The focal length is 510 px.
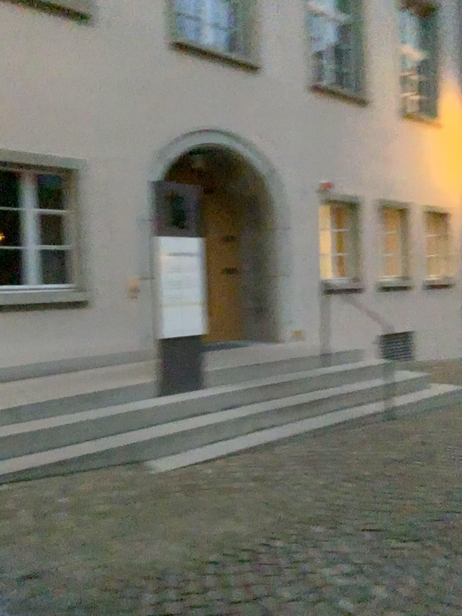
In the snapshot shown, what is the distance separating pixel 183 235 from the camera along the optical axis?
4.95m

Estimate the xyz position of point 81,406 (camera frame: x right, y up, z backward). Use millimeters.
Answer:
(-1246, -887, -4328)

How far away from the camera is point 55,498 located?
319cm

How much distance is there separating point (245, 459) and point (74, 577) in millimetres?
1938

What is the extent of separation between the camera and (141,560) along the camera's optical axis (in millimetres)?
2549

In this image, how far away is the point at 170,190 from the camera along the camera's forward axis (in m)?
4.91

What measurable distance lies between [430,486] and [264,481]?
1.20m

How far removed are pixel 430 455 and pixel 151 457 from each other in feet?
7.71

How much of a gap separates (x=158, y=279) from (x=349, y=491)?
2449 millimetres

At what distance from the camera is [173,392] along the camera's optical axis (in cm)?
490

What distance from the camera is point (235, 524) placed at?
2.99 metres

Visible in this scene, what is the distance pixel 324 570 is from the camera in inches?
100.0

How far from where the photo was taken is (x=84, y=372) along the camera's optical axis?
4629mm

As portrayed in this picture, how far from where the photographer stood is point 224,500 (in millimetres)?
3320

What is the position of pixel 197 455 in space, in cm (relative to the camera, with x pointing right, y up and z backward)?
(-26, -123, -412)

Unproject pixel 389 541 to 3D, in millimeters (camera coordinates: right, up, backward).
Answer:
(889, -1335, -2861)

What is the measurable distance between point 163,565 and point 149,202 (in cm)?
328

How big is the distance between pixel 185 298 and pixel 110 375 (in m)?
1.01
